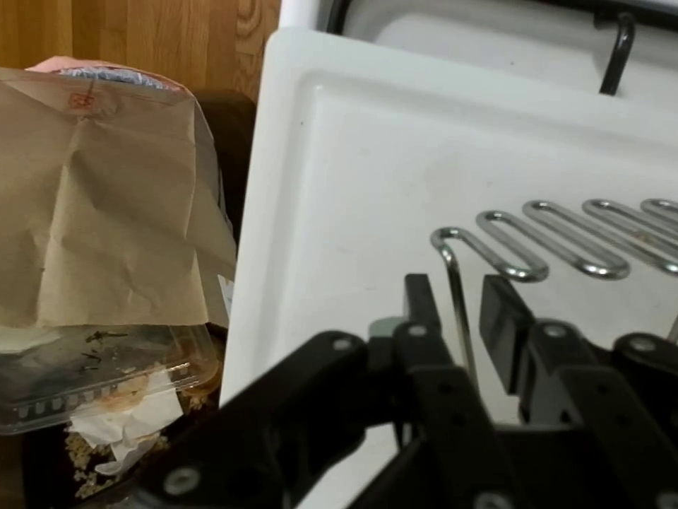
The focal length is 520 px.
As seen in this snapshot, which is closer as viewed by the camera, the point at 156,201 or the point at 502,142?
the point at 502,142

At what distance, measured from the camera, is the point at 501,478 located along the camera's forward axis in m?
0.072

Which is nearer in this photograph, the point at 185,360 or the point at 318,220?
the point at 318,220

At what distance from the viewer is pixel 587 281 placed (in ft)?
0.673

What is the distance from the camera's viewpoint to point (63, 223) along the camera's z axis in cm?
39.1

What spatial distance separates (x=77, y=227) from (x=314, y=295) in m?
0.258

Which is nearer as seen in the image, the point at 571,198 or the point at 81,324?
the point at 571,198

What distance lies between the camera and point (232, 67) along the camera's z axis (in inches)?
42.06

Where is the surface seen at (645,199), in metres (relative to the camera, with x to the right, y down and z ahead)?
(0.118, -0.021, 0.194)

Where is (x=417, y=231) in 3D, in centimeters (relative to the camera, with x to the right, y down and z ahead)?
(3.1, -0.9, 20.3)

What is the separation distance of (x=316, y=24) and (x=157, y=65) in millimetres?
980

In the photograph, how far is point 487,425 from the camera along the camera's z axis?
0.087 meters

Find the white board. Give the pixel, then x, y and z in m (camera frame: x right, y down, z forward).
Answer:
(364, 162), at (0.010, -0.035, 0.196)

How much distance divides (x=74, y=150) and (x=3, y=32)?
33.63 inches

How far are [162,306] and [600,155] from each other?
12.01 inches

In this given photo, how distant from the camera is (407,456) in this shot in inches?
3.52

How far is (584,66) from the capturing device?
23.4 cm

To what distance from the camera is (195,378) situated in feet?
1.639
